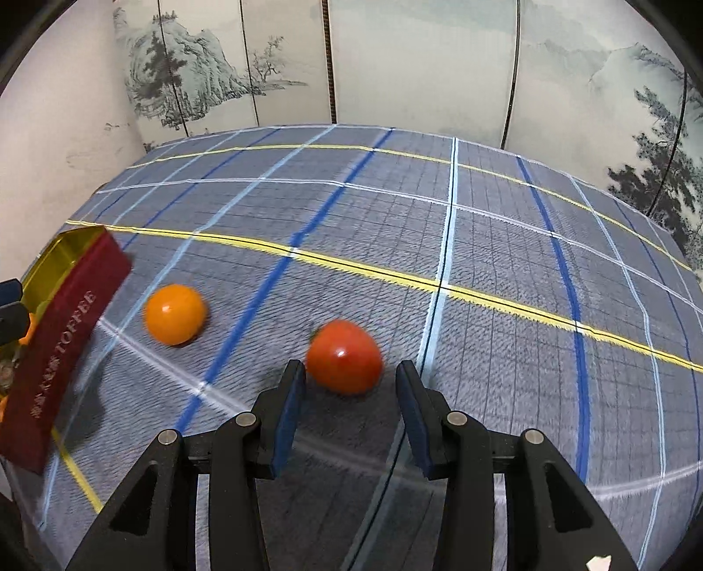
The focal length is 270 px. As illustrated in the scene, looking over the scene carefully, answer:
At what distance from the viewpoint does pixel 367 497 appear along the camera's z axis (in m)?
0.091

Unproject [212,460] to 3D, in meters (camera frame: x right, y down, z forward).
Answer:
(-0.036, 0.043, 0.055)

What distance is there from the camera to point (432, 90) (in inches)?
20.80

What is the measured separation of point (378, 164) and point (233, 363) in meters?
0.258

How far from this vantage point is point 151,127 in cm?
104.2

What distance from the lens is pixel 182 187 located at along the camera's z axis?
11.56 inches

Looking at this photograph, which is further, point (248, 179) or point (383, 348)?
point (248, 179)

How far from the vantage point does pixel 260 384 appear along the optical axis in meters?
0.127

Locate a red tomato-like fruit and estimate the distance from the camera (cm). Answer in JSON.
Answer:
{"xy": [343, 357], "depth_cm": 10.7}

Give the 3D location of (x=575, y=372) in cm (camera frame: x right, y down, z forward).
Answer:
(13.6, 4.5, 11.5)

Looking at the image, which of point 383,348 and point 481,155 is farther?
point 481,155

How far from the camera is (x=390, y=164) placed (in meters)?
0.280

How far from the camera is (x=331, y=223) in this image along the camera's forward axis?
207mm

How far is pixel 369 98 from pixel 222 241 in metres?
0.670

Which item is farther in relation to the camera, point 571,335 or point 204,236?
point 204,236

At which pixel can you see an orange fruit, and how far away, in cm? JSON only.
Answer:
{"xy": [174, 312], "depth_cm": 12.6}

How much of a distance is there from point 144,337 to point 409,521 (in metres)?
0.189

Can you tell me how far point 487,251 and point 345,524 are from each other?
19.3 centimetres

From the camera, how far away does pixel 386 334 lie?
0.143 m
